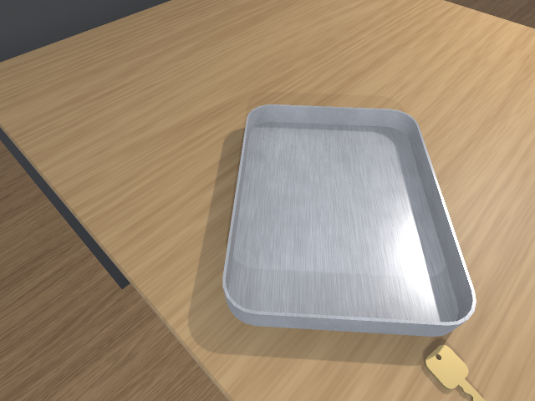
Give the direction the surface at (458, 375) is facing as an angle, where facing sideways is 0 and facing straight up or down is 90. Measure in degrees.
89 deg
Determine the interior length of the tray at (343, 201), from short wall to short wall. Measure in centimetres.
24 cm
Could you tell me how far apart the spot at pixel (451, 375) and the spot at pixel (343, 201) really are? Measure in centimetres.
16 cm
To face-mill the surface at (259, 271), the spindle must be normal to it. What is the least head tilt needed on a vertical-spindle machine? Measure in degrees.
0 deg
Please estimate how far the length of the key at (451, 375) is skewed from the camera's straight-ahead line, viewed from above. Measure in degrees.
35 deg
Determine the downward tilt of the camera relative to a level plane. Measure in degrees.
52 deg
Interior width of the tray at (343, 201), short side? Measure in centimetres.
18 cm
